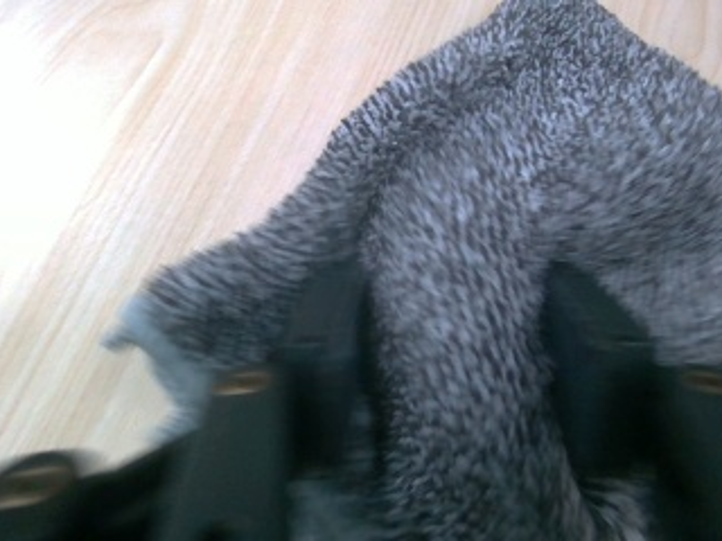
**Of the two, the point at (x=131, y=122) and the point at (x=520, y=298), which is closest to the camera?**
The point at (x=520, y=298).

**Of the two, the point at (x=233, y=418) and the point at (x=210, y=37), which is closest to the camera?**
The point at (x=233, y=418).

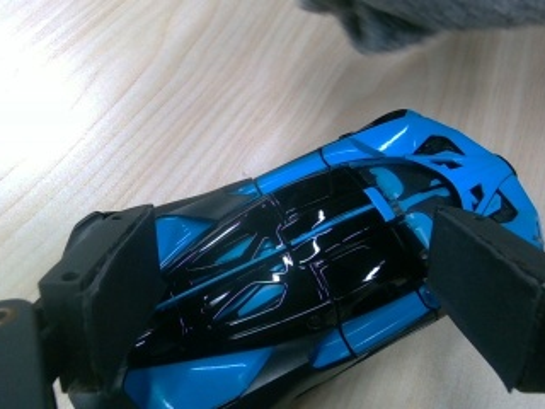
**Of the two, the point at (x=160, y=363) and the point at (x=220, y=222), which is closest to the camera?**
The point at (x=160, y=363).

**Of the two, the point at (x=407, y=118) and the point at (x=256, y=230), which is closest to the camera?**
The point at (x=256, y=230).

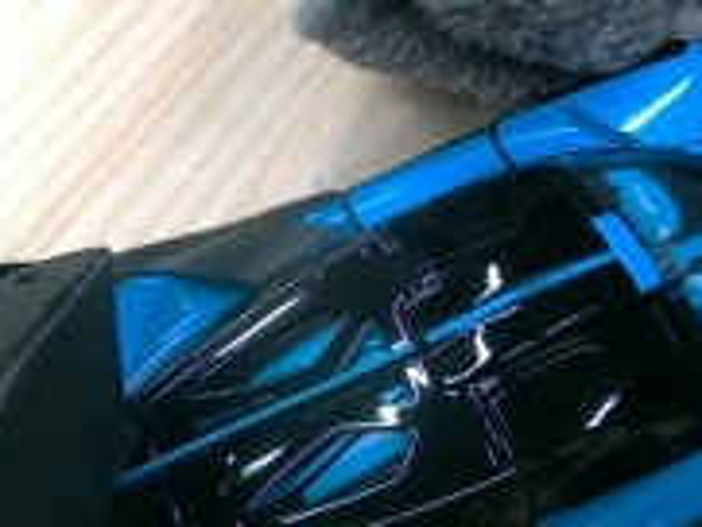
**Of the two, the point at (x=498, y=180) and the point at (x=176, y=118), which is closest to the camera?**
The point at (x=498, y=180).

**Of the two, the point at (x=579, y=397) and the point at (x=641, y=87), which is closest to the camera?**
The point at (x=579, y=397).

